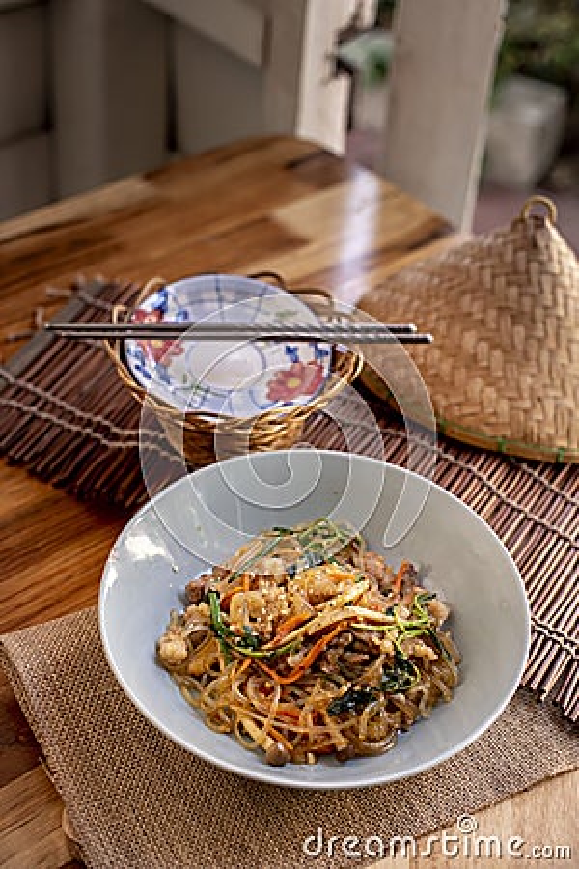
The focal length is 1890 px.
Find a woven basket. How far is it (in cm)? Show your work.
Position in the image: (232, 429)
Endpoints: (139, 402), (358, 375)
Size in the image = sqrt((358 - 139)^2 + (402 - 375)^2) = 221 px
Real size ≈ 12.4 cm
Depth = focal length * real size / size in the image = 1890 * 12.4 / 221 = 106.0 cm
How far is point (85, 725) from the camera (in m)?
0.96
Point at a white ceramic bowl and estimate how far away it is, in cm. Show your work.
Position in the image: (288, 501)
Endpoints: (107, 566), (527, 624)
Size in the image = sqrt((527 - 107)^2 + (624 - 566)^2) = 424 px
Real size ≈ 22.9 cm
Depth = focal length * real size / size in the image = 1890 * 22.9 / 424 = 102.1 cm
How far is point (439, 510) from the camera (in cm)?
103.7
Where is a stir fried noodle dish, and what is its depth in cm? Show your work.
Position in the image: (311, 645)
Endpoints: (161, 638), (458, 657)
Size in the image = sqrt((458 - 161)^2 + (657 - 638)^2) = 298 px
Real size ≈ 15.3 cm
Depth = focal length * real size / size in the image = 1890 * 15.3 / 298 = 97.0 cm
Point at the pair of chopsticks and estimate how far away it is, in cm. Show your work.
Position in the image: (242, 331)
Endpoints: (45, 327), (431, 338)
Size in the image = sqrt((431 - 45)^2 + (338 - 327)^2) = 386 px
Real size ≈ 22.4 cm
Depth = focal length * real size / size in the image = 1890 * 22.4 / 386 = 109.7 cm
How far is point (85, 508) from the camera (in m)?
1.10
